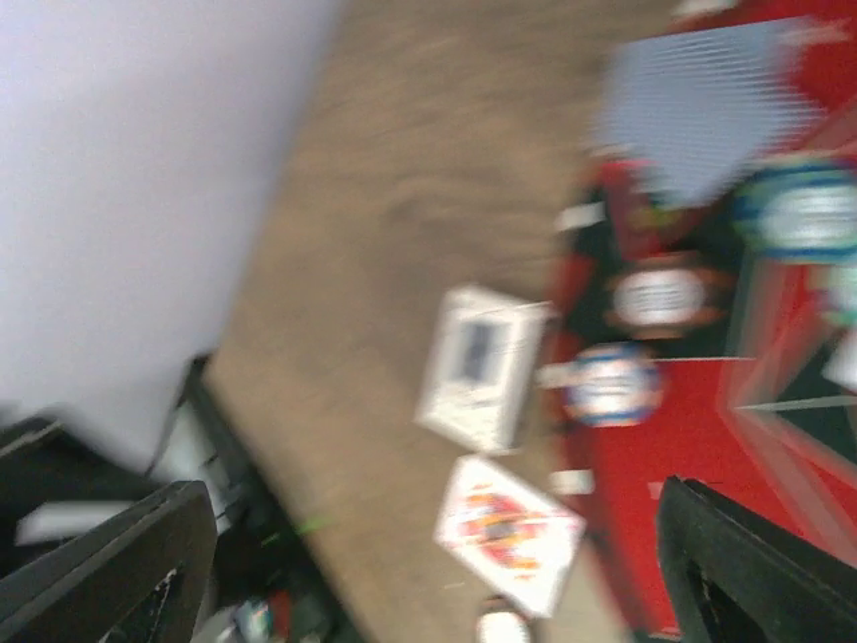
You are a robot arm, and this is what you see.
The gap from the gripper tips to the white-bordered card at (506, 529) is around 24 centimetres.
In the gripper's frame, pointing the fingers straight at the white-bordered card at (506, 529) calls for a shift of 5 centimetres right and 18 centimetres down.
